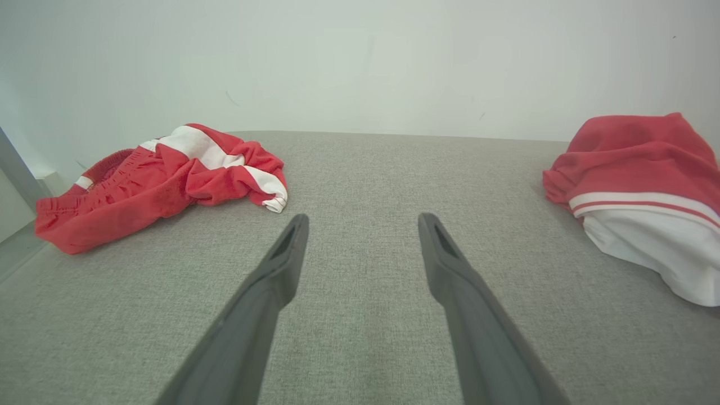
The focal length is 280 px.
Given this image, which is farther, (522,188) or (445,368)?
(522,188)

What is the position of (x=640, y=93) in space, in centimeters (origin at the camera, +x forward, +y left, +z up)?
(62.0, -67.3, 29.2)

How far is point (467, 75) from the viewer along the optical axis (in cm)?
61.6

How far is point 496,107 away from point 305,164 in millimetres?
523

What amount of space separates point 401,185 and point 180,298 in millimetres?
242

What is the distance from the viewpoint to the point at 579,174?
0.262 m

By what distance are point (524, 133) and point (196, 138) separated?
0.718 metres

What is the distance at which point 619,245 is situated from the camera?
24.0cm

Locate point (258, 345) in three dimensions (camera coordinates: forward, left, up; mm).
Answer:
(69, 26, -33)

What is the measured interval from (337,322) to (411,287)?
6.4 cm

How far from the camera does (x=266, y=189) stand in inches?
11.07

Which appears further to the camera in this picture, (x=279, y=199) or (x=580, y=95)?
(x=580, y=95)

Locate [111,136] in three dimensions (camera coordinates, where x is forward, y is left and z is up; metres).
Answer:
(0.704, 0.662, 0.208)

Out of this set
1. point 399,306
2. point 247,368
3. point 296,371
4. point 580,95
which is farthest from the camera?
point 580,95

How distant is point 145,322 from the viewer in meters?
0.195

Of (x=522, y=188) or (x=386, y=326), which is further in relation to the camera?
(x=522, y=188)

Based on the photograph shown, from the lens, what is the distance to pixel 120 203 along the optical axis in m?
0.235

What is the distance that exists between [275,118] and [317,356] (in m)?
0.623

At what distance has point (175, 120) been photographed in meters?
0.677

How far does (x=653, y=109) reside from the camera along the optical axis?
0.635 meters

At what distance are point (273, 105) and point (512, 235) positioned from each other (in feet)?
1.979

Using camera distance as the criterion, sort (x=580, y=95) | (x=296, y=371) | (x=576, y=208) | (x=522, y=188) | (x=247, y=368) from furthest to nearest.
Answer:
1. (x=580, y=95)
2. (x=522, y=188)
3. (x=576, y=208)
4. (x=296, y=371)
5. (x=247, y=368)

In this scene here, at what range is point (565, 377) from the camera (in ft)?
0.572
